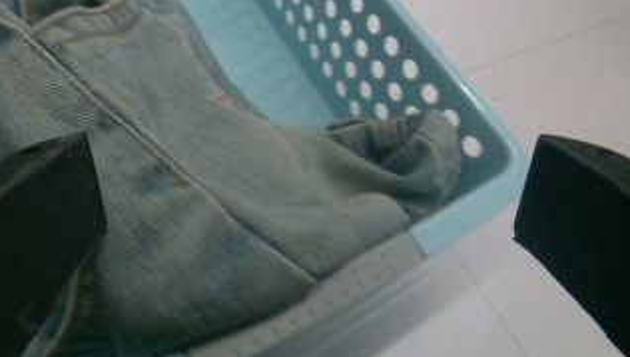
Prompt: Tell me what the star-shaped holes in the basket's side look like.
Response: The holes in the basket's side are round, not star-shaped.

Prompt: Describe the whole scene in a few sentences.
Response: A faded blue denim garment lies in a light-blue plastic basket with round holes in its side. The basket rests on a pale tiled surface. Two dark gripper fingers reach in from the left and right edges of the view.

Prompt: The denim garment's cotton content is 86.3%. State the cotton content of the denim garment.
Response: The denim garment's cotton content is 86.3%.

Prompt: Check whether the perforated light-blue basket at (393, 60) lies at a greater depth than pixel (236, 326). Yes or no?
Response: yes

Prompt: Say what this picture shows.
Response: It shows faded denim clothing in a plastic basket, seen between two dark gripper fingers.

Prompt: Pixel (180, 344) is how far from the camera, in millimetres? Leave out the unit.
Response: 107

